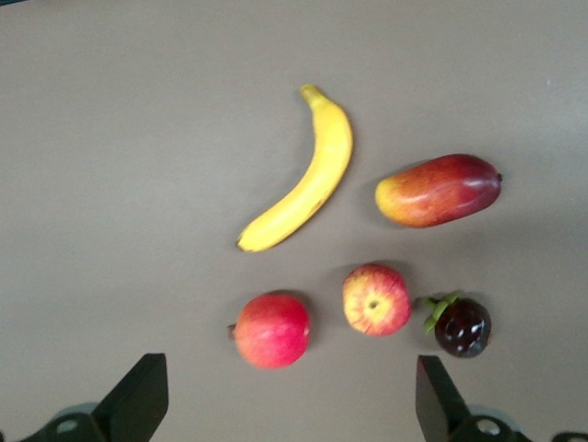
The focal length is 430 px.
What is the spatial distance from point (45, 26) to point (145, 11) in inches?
4.92

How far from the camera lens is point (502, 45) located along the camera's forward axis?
0.425 m

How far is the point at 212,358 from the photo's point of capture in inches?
20.25

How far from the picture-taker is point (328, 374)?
19.44 inches

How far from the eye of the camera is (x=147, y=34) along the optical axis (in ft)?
1.593

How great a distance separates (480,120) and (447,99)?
4.2 centimetres

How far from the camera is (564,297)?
1.449ft

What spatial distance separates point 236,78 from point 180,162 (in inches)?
4.52

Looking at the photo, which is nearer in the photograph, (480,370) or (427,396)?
(427,396)

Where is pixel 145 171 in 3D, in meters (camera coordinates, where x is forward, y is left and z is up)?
(0.502, 0.172, 0.058)

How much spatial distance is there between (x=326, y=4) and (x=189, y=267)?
1.088ft

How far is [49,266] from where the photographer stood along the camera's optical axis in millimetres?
535

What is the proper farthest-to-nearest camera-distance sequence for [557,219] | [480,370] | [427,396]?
[480,370] > [557,219] > [427,396]

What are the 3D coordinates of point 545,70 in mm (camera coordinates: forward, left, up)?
(420, -261, 156)

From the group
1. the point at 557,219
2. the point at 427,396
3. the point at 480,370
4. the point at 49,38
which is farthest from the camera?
the point at 49,38

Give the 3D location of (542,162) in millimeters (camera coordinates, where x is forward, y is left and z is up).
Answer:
(430, -263, 62)

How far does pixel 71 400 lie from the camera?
551 mm

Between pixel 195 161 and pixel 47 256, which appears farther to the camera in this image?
pixel 47 256

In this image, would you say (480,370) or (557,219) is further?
(480,370)

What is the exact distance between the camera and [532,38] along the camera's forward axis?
16.50 inches

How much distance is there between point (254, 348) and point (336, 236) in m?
0.148

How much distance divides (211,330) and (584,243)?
428 mm

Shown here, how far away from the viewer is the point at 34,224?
0.533m
